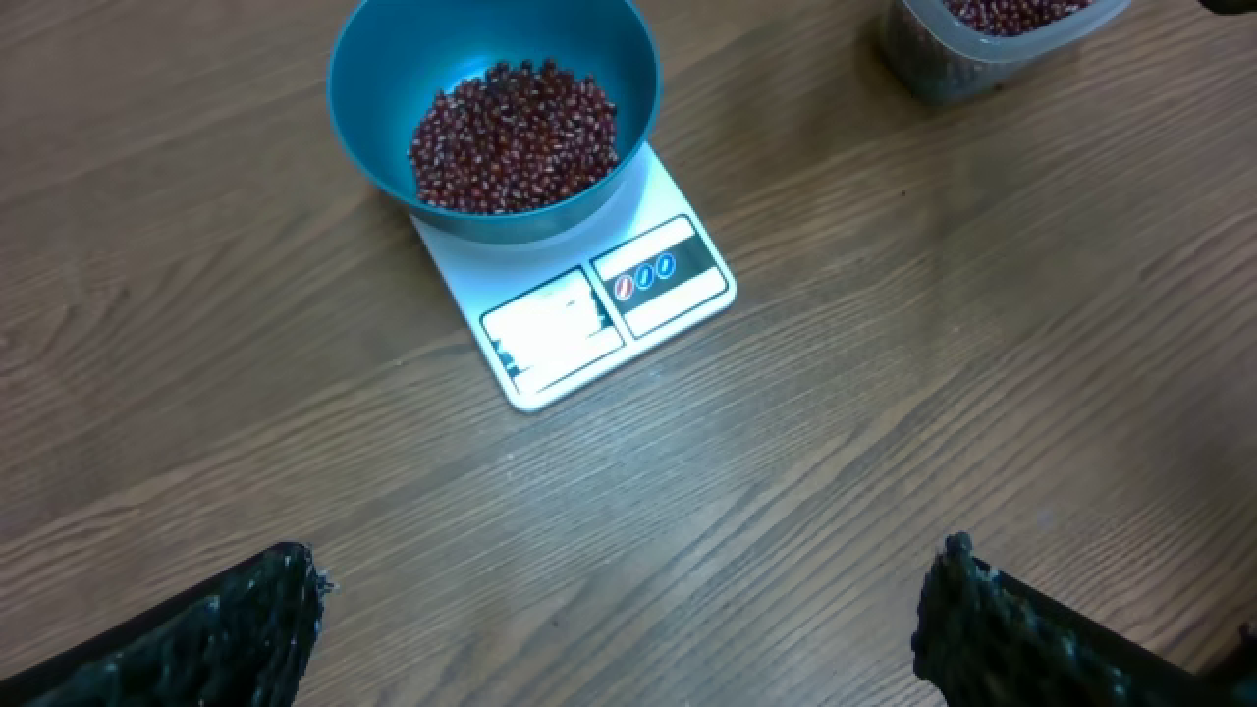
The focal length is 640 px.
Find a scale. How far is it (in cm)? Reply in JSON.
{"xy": [578, 297], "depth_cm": 37.5}
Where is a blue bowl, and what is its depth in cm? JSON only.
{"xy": [417, 46], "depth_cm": 36.3}
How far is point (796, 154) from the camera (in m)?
0.436
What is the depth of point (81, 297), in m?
0.381
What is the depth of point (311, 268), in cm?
39.3
